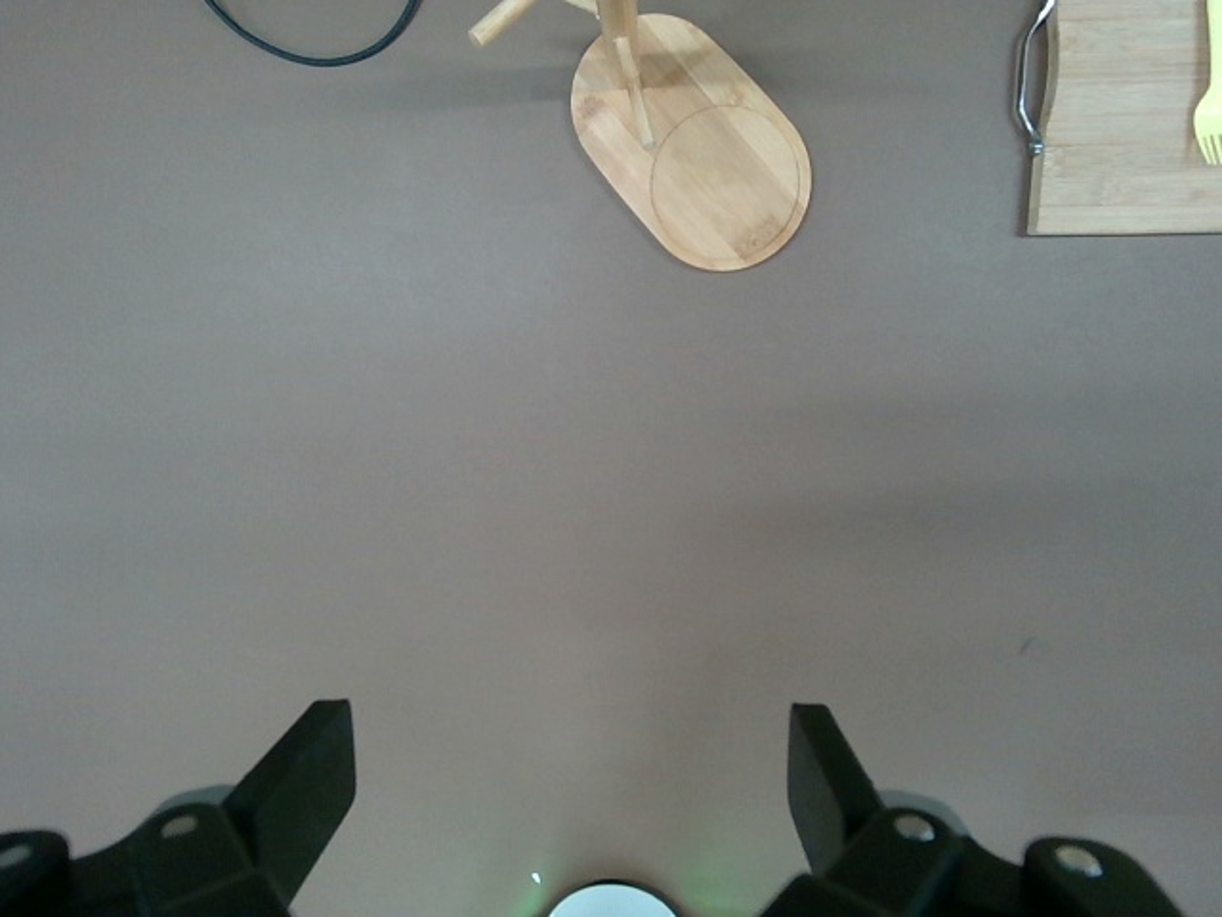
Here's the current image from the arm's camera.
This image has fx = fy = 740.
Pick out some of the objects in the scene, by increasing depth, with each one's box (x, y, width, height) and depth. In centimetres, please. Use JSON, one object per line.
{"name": "wooden tray", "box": [1027, 0, 195, 235], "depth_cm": 56.0}
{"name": "wooden mug tree", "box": [470, 0, 341, 271], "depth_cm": 59.4}

